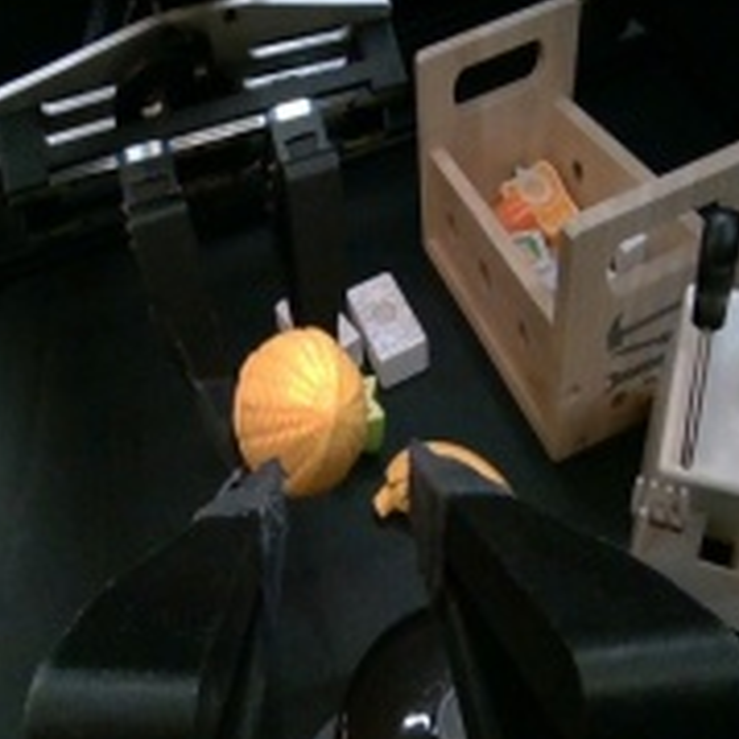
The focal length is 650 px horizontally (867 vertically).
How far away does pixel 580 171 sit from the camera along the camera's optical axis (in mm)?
515

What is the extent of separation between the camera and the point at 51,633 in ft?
1.355

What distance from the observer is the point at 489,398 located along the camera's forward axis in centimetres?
48.8

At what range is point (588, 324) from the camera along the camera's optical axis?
1.257 feet

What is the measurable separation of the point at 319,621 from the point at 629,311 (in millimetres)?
230

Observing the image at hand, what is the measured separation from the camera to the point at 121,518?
466mm

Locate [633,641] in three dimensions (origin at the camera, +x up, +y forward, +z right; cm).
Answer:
(-2.4, 7.7, 3.1)

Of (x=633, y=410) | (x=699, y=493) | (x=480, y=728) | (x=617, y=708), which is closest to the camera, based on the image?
(x=617, y=708)

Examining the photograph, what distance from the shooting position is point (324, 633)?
392mm

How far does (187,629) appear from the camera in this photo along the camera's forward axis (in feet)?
0.262

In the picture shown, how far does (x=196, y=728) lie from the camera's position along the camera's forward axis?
0.226 ft

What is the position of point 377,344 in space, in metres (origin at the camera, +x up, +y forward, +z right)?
(0.014, 0.497, 0.005)

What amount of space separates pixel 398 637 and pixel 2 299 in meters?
0.569

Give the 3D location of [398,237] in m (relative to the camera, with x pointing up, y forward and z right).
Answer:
(0.094, 0.630, 0.026)

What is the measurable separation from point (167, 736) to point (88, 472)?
475 millimetres

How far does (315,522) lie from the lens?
44.1 centimetres

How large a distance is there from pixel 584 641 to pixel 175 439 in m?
0.468

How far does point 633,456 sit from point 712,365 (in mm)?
144

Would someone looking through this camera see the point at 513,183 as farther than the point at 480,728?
Yes

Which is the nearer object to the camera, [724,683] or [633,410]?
[724,683]

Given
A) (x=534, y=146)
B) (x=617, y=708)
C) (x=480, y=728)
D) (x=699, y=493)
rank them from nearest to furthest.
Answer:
(x=617, y=708), (x=480, y=728), (x=699, y=493), (x=534, y=146)

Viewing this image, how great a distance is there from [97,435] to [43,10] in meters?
0.342
